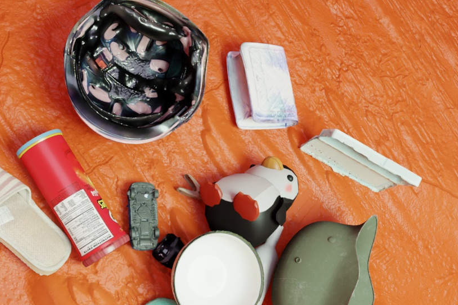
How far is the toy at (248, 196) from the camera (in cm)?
91.2
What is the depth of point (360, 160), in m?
0.957
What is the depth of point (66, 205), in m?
0.790
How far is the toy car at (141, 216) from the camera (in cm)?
88.2
